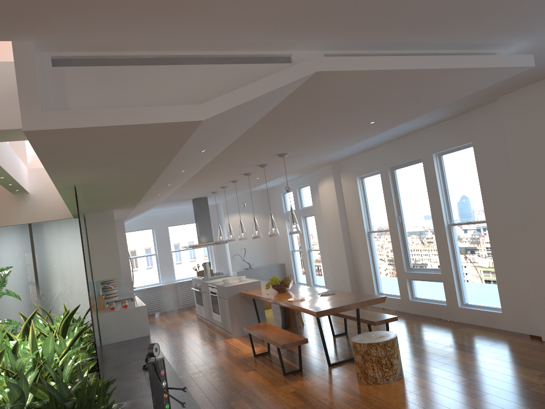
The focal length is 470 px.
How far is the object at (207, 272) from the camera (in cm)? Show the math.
Edge pixels: (206, 262), (208, 279)
Real size ≈ 35.5 cm
Apparent size = sqrt((208 - 206)^2 + (279 - 262)^2) = 17 px
Distance = focal length * real size / apparent size = 470 * 35.5 / 17 = 981.5 cm
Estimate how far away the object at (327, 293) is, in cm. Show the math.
Edge pixels: (318, 294), (336, 292)
Real size ≈ 22.8 cm
Apparent size = sqrt((336 - 318)^2 + (294 - 292)^2) = 18 px
Distance = focal length * real size / apparent size = 470 * 22.8 / 18 = 595.3 cm
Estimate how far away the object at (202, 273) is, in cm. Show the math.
Edge pixels: (196, 273), (213, 272)
Real size ≈ 36.5 cm
Apparent size = sqrt((213 - 196)^2 + (273 - 272)^2) = 17 px
Distance = focal length * real size / apparent size = 470 * 36.5 / 17 = 1009.1 cm
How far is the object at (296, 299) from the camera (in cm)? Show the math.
Edge pixels: (287, 300), (305, 297)
Real size ≈ 21.9 cm
Apparent size = sqrt((305 - 287)^2 + (300 - 297)^2) = 18 px
Distance = focal length * real size / apparent size = 470 * 21.9 / 18 = 571.8 cm
